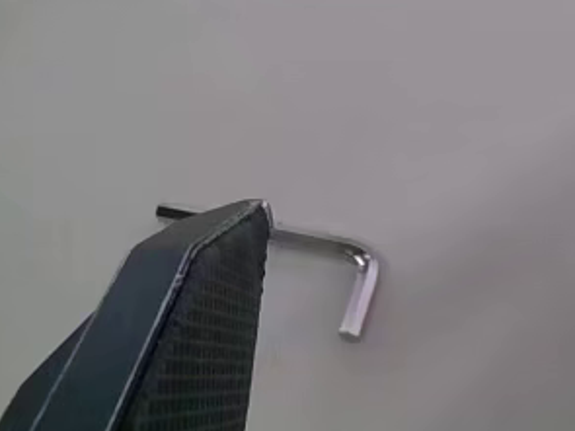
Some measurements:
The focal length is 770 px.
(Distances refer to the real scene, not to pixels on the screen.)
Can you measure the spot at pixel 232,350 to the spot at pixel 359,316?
10.7 cm
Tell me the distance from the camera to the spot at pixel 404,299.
19.1 cm
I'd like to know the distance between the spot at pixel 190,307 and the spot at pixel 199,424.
1.1 cm
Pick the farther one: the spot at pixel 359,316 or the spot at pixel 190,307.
The spot at pixel 359,316
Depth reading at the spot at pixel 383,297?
19.4 cm
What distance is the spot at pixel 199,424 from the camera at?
7.6 cm
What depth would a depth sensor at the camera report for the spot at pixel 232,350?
8.7 cm
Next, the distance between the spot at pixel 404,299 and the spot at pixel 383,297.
0.6 cm
